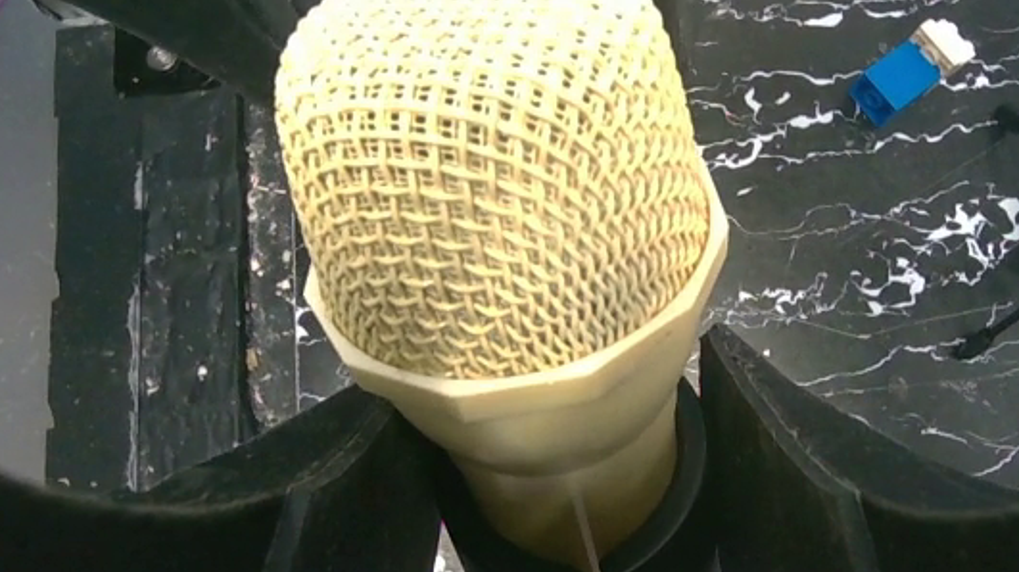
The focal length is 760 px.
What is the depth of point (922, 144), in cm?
48.7
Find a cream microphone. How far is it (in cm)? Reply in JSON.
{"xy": [513, 219], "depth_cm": 8.8}
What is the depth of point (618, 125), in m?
0.089
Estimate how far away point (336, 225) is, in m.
0.090
